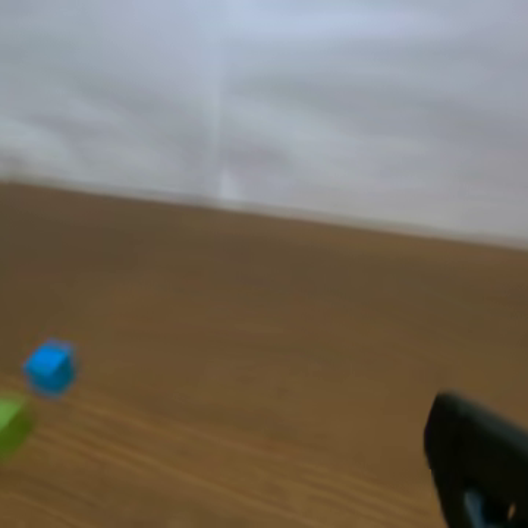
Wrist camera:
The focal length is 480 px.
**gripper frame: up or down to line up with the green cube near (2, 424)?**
Down

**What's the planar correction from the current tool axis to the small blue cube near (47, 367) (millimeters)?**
120mm to the left, 173mm down

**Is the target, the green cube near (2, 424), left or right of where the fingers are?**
Left

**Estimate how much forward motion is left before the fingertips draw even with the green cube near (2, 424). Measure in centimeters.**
~16cm

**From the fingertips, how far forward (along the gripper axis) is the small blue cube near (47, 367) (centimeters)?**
~22cm

